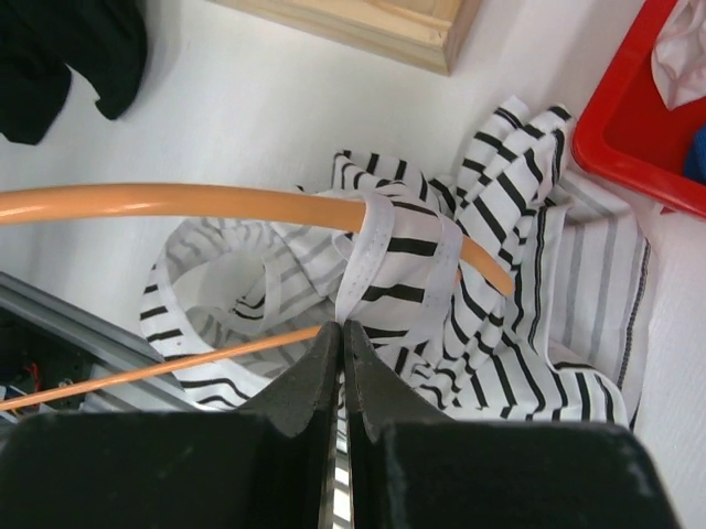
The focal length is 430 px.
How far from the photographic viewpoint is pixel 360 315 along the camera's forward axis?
15.5cm

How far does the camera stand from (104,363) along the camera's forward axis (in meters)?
0.434

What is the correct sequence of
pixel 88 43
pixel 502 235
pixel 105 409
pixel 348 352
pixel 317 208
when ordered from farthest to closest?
pixel 105 409 > pixel 88 43 > pixel 502 235 > pixel 317 208 > pixel 348 352

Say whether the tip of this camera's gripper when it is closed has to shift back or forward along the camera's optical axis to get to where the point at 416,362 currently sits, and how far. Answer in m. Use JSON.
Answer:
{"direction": "forward", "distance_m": 0.129}

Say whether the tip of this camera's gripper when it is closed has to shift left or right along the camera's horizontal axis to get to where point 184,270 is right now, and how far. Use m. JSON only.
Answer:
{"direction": "left", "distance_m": 0.123}

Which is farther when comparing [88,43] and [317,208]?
[88,43]

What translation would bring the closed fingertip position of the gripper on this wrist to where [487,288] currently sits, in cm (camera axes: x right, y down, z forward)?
(8.3, -0.8, 10.7)

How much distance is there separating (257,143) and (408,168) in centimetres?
14.6

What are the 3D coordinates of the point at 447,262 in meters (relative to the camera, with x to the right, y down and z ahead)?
(0.035, -0.002, 0.160)

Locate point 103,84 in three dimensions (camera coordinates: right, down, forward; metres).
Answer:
(-0.231, -0.170, 0.396)

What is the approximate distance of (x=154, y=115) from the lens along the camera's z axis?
1.315 ft

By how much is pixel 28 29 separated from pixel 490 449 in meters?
0.530

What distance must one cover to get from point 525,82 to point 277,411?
0.309m

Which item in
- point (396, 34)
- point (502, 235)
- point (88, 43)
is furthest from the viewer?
point (88, 43)

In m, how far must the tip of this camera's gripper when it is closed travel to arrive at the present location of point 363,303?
0.011

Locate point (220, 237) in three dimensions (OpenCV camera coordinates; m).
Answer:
(-0.097, -0.022, 0.316)

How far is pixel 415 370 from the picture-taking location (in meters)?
0.283

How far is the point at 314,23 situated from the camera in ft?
1.063

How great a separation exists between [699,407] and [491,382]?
13.4cm

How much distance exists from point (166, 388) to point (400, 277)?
1.119 feet

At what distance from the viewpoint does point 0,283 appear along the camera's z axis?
469 mm

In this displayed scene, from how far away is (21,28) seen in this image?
39.4 cm

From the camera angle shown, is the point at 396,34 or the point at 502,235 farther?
the point at 396,34

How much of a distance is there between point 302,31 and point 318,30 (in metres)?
0.024

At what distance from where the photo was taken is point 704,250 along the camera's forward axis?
27.6 centimetres

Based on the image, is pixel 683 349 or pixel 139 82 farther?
pixel 139 82

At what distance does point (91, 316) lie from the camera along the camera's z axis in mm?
439
